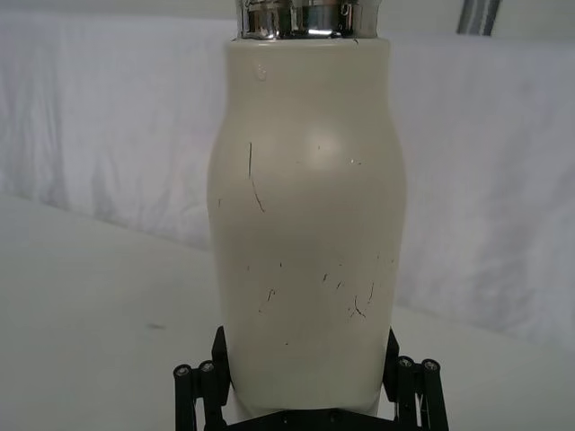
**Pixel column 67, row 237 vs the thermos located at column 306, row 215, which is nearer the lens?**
The thermos located at column 306, row 215.

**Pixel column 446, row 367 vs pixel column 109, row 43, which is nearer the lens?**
Pixel column 446, row 367.

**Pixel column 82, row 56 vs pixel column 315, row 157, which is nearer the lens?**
Pixel column 315, row 157.

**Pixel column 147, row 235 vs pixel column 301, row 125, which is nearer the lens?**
Pixel column 301, row 125.

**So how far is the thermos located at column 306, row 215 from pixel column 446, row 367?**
32.7 cm.

